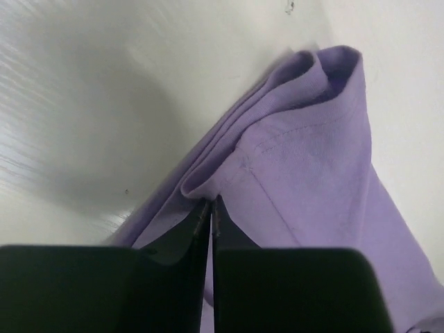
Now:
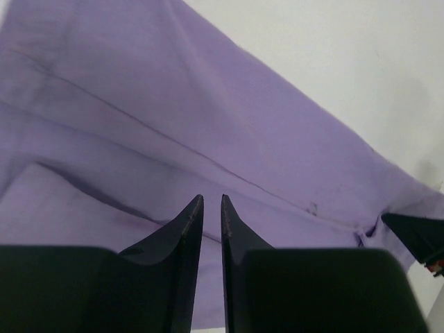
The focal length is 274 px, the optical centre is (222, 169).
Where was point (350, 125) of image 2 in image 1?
[424, 247]
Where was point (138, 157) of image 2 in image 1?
hidden
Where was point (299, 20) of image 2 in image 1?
[431, 155]
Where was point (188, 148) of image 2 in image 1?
hidden
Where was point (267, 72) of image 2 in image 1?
[385, 197]
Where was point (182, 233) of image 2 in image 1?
on the gripper
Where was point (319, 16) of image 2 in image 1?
out of view
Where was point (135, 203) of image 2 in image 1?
hidden
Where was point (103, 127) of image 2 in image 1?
hidden
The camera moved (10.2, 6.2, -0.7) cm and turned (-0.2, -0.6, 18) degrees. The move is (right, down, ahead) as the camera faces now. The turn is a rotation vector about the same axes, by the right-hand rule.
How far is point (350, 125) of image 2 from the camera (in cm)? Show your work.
Match in image 1: (424, 247)
Lens distortion: small
Corrected for the turn = (424, 247) rotated by (0.2, 0.6, -18) degrees = (443, 179)
Parallax in x = 443 - 350 = 93 px
Pixels from centre = 443 - 222 = 221 px
Depth = (focal length * move right - pixels from centre * move ahead) / parallax = (274 * 10.2 - 221 * (-0.7)) / 93 = (2794.8 - (-154.7)) / 93 = 2949.5 / 93 = 31.7 cm
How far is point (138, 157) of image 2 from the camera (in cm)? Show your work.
Match in image 1: hidden, so can't triangulate
Depth: about 19.6 cm
